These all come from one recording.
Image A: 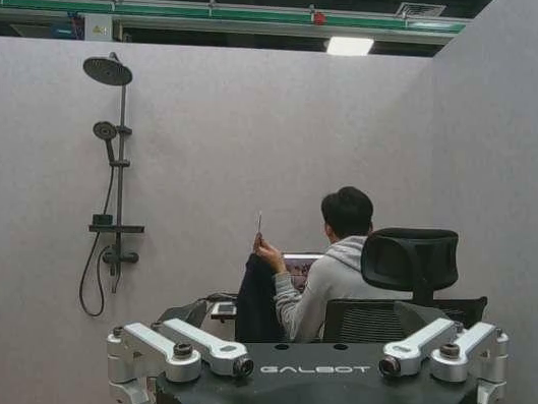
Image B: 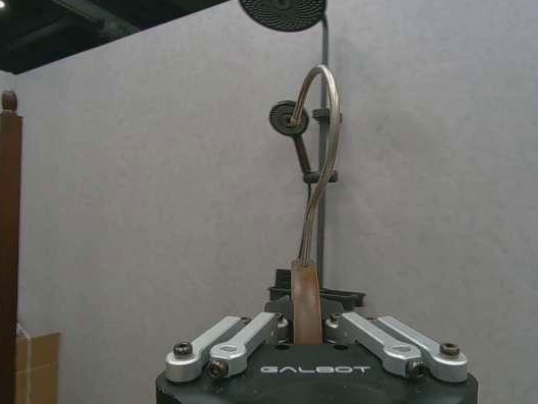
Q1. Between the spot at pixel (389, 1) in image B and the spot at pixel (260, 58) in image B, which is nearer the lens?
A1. The spot at pixel (389, 1) in image B.

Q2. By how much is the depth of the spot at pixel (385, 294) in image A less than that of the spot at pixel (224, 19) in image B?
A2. 31 centimetres.

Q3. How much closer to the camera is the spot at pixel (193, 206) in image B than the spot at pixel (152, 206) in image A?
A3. 72 centimetres.

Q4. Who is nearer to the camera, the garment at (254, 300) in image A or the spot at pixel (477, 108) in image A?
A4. The garment at (254, 300) in image A.

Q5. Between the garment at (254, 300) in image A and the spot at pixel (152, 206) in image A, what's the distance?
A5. 113 centimetres.

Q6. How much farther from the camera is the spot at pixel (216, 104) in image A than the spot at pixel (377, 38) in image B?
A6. 114 centimetres.

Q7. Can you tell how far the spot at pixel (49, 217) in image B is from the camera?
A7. 217 centimetres.

